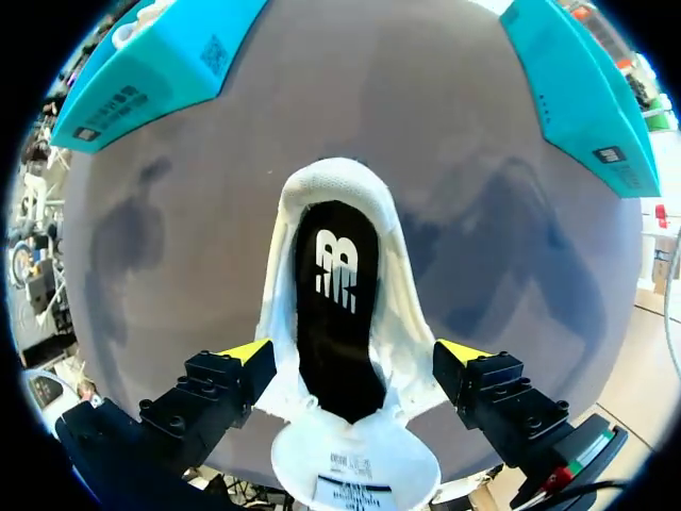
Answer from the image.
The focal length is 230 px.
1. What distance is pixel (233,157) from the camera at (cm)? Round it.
18 cm
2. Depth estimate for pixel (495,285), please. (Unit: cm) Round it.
21 cm
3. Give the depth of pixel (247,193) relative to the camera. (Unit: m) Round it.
0.19 m
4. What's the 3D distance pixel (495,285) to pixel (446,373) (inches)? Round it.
6 in
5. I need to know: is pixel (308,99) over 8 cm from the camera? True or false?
true
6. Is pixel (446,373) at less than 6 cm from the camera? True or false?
false
